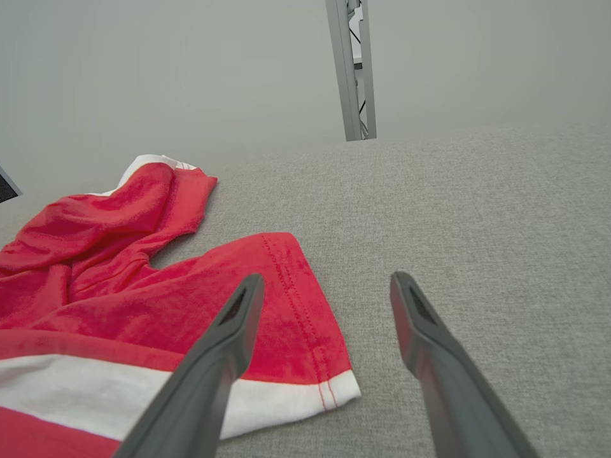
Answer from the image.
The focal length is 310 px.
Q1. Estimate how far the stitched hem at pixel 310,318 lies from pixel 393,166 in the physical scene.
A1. About 192 mm apart.

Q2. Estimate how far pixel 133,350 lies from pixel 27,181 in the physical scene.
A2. About 995 mm apart.

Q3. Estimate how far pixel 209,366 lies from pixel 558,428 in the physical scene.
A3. About 134 mm apart.

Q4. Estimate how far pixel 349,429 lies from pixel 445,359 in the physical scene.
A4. About 83 mm apart.

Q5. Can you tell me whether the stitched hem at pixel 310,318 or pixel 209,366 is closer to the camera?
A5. Pixel 209,366 is closer to the camera.

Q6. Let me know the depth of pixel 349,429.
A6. Depth: 132 mm.

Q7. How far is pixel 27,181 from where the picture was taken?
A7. I'd say 864 mm.

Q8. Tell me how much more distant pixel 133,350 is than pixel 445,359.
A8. 82 mm more distance.

